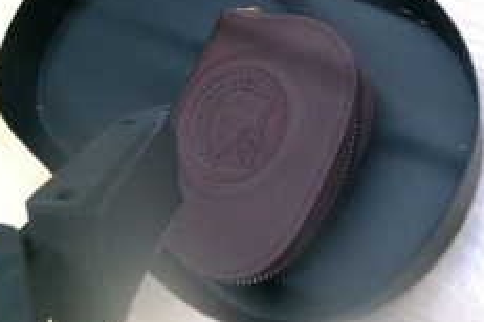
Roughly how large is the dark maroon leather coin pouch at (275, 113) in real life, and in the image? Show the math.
True span ≈ 10.4 cm
Edge pixels: (198, 270), (321, 23)
Span in pixels = √((321 − 198)² + (270 − 23)²) = 276 px
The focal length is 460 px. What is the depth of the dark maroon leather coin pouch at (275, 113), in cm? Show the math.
Distance = focal length × true span / span in pixels = 460 × 10.4 / 276 = 17.3 cm
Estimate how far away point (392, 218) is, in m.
0.171
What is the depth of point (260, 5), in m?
0.244
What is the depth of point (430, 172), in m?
0.173
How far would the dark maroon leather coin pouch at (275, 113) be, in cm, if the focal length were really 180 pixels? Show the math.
Distance = focal length × true span / span in pixels = 180 × 10.4 / 276 = 6.8 cm
